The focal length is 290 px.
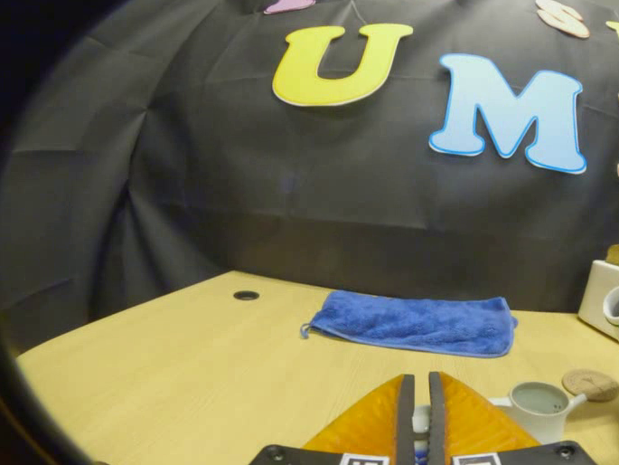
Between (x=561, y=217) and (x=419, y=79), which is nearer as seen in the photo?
(x=561, y=217)

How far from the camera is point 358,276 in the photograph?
28.28 inches

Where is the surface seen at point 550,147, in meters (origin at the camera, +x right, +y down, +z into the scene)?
(0.563, -0.262, 0.510)

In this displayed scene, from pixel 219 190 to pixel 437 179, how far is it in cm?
57.8

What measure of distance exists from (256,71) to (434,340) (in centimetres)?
87.6

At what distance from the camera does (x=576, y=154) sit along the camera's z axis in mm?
481

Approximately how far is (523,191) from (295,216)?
1.870 ft

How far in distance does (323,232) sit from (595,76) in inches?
38.66

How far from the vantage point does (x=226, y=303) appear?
23.74 inches

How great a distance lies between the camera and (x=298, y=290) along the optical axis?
727 millimetres

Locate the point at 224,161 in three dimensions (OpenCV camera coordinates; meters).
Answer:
(-0.251, -0.217, 0.770)

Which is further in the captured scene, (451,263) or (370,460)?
(451,263)

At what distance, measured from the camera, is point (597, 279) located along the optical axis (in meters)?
0.423

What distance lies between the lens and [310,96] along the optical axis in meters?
0.683

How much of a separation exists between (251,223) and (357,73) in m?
0.517

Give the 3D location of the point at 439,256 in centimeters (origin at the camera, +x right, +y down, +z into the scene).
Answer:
(30.4, 6.4, 63.7)

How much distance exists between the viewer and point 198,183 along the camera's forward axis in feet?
2.620

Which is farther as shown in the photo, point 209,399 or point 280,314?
point 280,314

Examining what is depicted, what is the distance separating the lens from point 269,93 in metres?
0.711

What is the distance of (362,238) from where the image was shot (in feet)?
2.298

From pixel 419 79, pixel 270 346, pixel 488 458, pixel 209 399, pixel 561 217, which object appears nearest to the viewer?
pixel 488 458

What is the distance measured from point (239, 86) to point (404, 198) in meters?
0.599

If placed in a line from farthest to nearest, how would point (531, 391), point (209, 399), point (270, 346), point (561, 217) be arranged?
point (561, 217)
point (270, 346)
point (209, 399)
point (531, 391)
